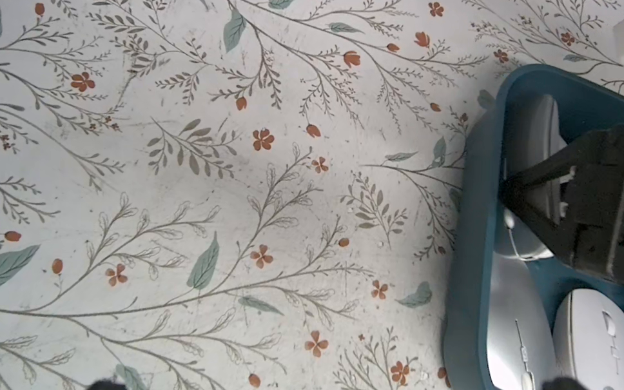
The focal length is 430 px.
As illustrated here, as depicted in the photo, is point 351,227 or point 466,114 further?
point 466,114

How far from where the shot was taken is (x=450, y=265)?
1.046ft

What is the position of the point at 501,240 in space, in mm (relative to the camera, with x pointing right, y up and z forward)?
(130, -28, 296)

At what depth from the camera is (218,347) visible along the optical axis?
271 millimetres

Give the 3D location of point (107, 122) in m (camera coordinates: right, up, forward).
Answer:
(-0.137, 0.047, 0.295)

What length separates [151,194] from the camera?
0.288m

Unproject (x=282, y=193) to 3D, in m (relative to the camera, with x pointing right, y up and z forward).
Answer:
(-0.020, 0.002, 0.307)

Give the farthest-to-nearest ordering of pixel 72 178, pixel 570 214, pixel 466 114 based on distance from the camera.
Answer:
1. pixel 466 114
2. pixel 72 178
3. pixel 570 214

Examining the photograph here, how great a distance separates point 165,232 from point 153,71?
0.111m

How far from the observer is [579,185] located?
207mm

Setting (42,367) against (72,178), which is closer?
(42,367)

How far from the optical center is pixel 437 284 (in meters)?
0.313

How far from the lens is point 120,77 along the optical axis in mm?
305

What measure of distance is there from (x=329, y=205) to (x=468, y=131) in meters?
0.140

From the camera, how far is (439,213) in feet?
1.081

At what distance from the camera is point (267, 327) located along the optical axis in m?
0.280

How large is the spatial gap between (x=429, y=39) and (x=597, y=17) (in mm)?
213

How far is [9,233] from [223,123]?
141mm

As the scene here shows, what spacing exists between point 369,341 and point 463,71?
0.758 ft

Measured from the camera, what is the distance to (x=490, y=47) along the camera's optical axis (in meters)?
0.392

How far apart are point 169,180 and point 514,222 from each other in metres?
0.233

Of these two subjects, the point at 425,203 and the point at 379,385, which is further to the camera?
the point at 425,203

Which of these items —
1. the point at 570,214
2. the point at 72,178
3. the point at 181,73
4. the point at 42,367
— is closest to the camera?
the point at 570,214
